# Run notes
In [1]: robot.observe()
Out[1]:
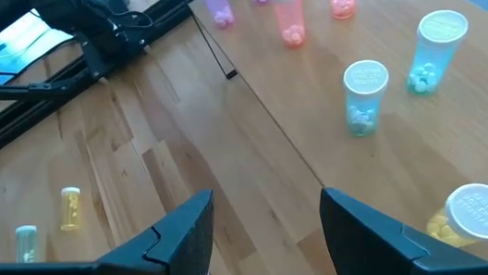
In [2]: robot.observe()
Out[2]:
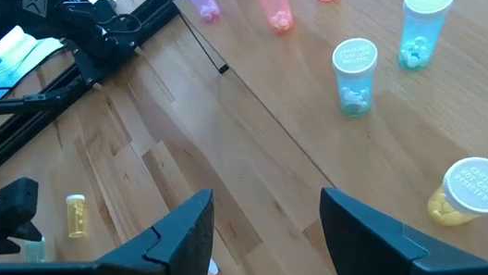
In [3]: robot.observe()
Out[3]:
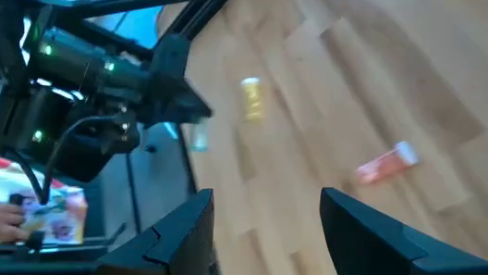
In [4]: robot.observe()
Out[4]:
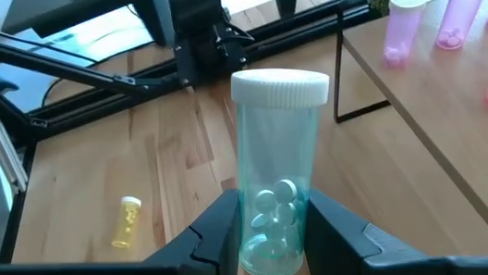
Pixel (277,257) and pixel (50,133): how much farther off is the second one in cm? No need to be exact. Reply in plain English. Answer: The camera's distance to pixel (50,133) is greater than its distance to pixel (277,257) by 46 centimetres.
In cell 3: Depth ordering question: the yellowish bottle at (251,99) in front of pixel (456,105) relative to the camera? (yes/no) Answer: no
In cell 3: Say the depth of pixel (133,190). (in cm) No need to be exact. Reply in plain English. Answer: The camera sees pixel (133,190) at a depth of 228 centimetres.
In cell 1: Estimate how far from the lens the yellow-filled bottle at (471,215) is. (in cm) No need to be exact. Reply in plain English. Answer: The distance from the camera to the yellow-filled bottle at (471,215) comes out to 14 centimetres.
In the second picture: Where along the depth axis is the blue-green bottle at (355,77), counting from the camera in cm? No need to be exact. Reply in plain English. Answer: Seen from the camera, the blue-green bottle at (355,77) lies at a depth of 19 centimetres.
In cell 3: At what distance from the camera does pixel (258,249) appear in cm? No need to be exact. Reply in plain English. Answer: Pixel (258,249) sits 44 centimetres from the camera.
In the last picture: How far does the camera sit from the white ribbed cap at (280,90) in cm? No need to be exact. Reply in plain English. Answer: The estimated depth of the white ribbed cap at (280,90) from the camera is 8 centimetres.
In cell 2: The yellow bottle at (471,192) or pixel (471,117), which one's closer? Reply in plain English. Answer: Comparing how far pixel (471,117) and the yellow bottle at (471,192) are from the camera, the nearer is the yellow bottle at (471,192).
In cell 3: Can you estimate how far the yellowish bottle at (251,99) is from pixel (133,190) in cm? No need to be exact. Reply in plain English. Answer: In the real scene, pixel (133,190) and the yellowish bottle at (251,99) are separated by 203 centimetres, point to point.
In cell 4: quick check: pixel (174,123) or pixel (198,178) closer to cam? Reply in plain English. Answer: For pixel (174,123) versus pixel (198,178), closer to the camera is pixel (198,178).
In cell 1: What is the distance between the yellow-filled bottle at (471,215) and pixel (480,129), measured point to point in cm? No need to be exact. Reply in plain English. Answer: As the crow flies, the yellow-filled bottle at (471,215) to pixel (480,129) is 11 centimetres.
